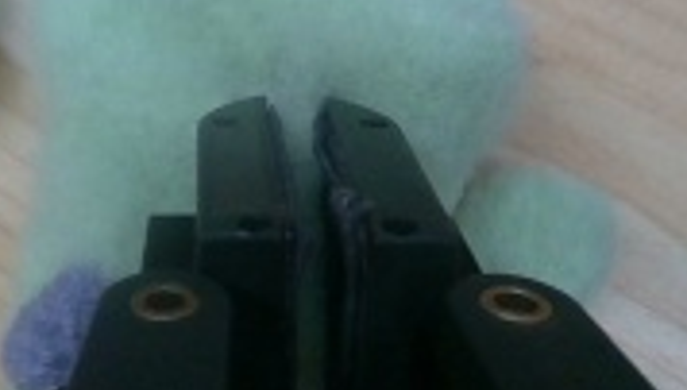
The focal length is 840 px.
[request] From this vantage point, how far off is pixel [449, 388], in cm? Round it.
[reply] 7 centimetres
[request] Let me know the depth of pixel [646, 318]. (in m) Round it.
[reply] 0.13 metres
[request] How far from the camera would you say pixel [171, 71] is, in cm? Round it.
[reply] 9 centimetres
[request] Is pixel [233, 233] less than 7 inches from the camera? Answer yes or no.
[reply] yes
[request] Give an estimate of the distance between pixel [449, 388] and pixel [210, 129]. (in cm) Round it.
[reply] 3 centimetres
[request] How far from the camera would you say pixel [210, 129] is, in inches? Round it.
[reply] 3 inches
